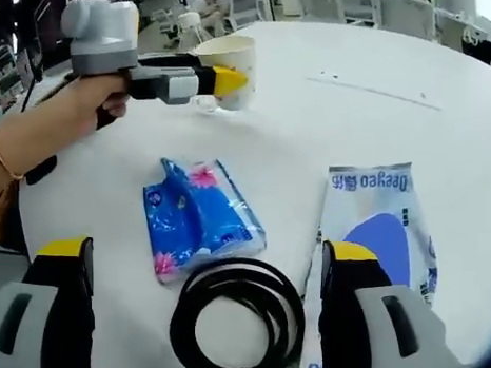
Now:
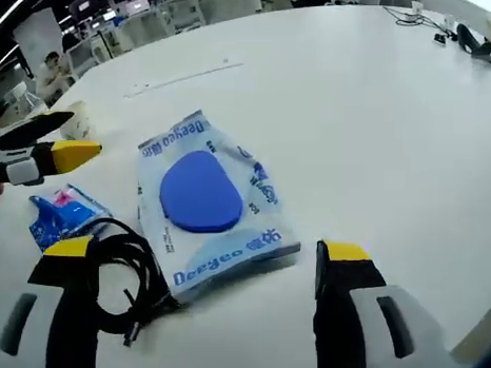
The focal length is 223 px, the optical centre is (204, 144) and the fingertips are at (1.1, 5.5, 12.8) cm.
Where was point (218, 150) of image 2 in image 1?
[410, 227]
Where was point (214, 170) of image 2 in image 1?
[400, 251]
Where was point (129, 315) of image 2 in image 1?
out of view
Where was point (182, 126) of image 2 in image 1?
[388, 173]
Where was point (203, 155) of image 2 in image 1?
[396, 225]
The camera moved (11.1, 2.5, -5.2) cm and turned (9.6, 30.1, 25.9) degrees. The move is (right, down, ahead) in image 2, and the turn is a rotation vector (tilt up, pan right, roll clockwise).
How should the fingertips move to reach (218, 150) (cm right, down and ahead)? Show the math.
Same point in image 1: (410, 227)
Lens distortion: too large to triangulate
Depth by eye ≈ 26.1 cm
Right of the camera = (x - centre x) · depth / focal length = (218 - 204) · 26.1 / 223 = 1.6 cm
Down from the camera = (y - centre y) · depth / focal length = (150 - 144) · 26.1 / 223 = 0.7 cm
From the fingertips = (right, down, depth) - fingertips = (1.6, 0.7, 26.1) - (1.1, 5.5, 12.8) = (0.5, -4.8, 13.3) cm
Would closing now pinch that exact spot? no
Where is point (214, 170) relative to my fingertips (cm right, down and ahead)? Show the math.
Same point in image 1: (400, 251)
Lens distortion: too large to triangulate
Depth by eye ≈ 23.5 cm
Right of the camera = (x - centre x) · depth / focal length = (214 - 204) · 23.5 / 223 = 1.1 cm
Down from the camera = (y - centre y) · depth / focal length = (170 - 144) · 23.5 / 223 = 2.7 cm
From the fingertips = (right, down, depth) - fingertips = (1.1, 2.7, 23.5) - (1.1, 5.5, 12.8) = (0.0, -2.8, 10.7) cm
Would closing now pinch that exact spot? no
